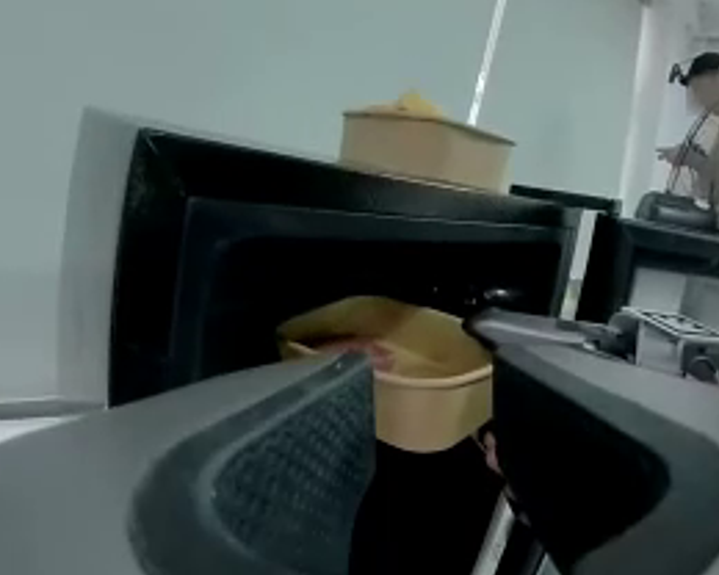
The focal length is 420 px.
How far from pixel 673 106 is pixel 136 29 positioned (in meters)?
3.00

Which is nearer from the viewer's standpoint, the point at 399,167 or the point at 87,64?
the point at 399,167

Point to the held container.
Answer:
(405, 366)

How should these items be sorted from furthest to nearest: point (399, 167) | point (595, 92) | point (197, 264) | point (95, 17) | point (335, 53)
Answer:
point (595, 92), point (335, 53), point (95, 17), point (399, 167), point (197, 264)

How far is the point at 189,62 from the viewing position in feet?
2.30

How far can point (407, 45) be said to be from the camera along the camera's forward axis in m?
0.99

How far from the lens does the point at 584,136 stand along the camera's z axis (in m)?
1.84

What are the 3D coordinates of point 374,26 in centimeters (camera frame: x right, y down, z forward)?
(2.0, -64.0, 89.8)

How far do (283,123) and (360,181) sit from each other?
78.8 cm

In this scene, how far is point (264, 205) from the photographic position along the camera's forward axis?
0.15m

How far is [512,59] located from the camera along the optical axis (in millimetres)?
1277

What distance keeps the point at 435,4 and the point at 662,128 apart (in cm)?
215.3

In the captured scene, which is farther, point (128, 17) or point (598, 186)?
point (598, 186)

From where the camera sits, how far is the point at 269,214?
0.517 ft

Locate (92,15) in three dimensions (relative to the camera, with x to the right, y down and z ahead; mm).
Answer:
(-481, -418, 564)

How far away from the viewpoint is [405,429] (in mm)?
240

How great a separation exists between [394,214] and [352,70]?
871 mm

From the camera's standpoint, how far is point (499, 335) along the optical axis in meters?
0.27

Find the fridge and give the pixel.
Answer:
(250, 239)
